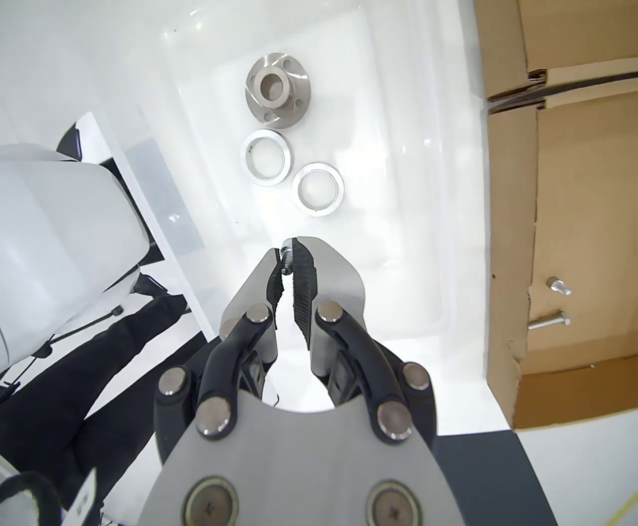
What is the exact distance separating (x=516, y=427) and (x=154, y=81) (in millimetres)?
506

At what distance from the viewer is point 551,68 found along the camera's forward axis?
116 mm

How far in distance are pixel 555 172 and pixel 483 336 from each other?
185 mm

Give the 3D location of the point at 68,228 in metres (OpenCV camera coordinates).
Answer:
(-0.249, -0.025, 0.243)

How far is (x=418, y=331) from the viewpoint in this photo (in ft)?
0.93

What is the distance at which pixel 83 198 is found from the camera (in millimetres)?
264

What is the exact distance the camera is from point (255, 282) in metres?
0.10

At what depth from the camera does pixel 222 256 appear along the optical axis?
283 mm

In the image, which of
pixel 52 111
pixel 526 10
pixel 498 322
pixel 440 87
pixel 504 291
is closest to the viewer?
pixel 526 10

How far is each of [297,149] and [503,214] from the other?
0.19 m

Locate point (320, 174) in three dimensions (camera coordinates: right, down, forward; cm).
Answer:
(1.3, -7.4, 22.8)

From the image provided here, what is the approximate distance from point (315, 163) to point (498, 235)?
17.7cm

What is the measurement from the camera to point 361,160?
21.7 centimetres

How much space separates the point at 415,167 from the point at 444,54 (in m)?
0.09

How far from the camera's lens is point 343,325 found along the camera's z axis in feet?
0.27

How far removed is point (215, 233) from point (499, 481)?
1084 mm

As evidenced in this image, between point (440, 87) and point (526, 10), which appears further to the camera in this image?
point (440, 87)

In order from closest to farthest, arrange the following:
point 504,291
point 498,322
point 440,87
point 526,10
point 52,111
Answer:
1. point 526,10
2. point 440,87
3. point 504,291
4. point 498,322
5. point 52,111

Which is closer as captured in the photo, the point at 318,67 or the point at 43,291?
the point at 318,67

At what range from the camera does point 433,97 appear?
18.8 cm

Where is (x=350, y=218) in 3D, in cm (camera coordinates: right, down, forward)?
(4.3, -3.4, 24.1)

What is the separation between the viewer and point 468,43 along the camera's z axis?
0.17m

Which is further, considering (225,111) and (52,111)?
(52,111)
